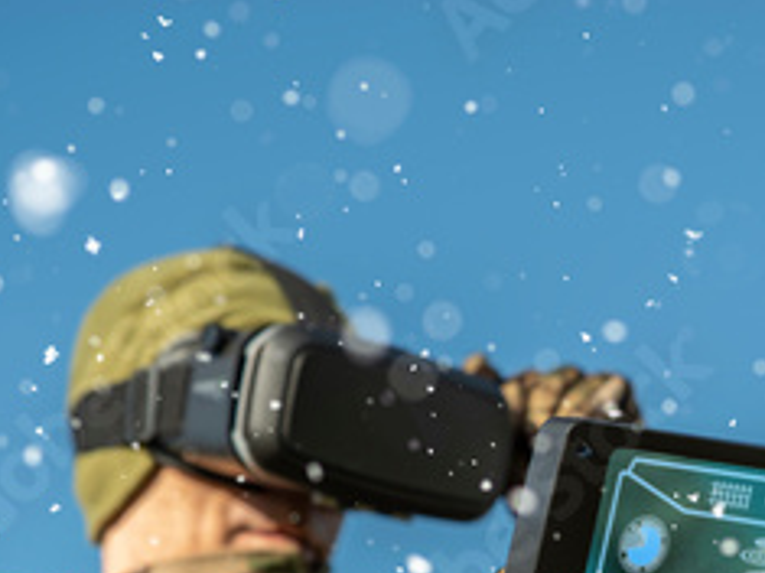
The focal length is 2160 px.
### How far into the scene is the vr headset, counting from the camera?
Roughly 1.35m from the viewpoint.

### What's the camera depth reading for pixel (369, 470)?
Close to 1.39m.

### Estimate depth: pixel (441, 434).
Pixel (441, 434) sits about 1.43m away.

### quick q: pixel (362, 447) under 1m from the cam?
no

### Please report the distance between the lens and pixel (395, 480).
1.41m, roughly.

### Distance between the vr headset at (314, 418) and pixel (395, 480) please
I get 0.08m.

